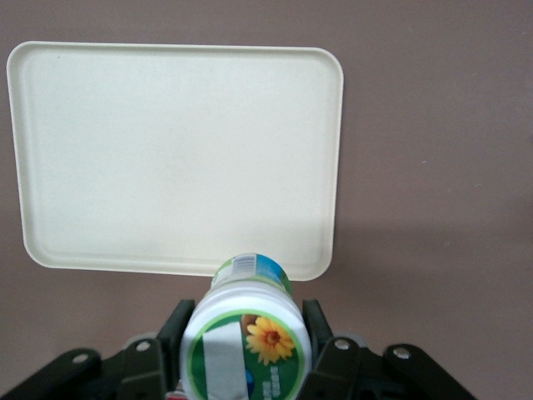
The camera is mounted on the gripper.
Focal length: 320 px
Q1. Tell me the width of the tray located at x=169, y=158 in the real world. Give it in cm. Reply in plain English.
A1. The width of the tray located at x=169, y=158 is 27.1 centimeters.

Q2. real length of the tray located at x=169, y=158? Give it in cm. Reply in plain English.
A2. The estimated length of the tray located at x=169, y=158 is 38.4 centimeters.

